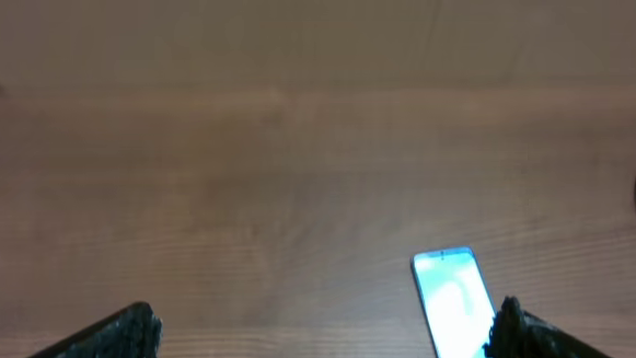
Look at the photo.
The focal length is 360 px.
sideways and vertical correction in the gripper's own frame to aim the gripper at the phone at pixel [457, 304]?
right by 14.1 centimeters, then down by 20.8 centimeters
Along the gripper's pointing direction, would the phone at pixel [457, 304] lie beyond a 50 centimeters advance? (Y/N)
N
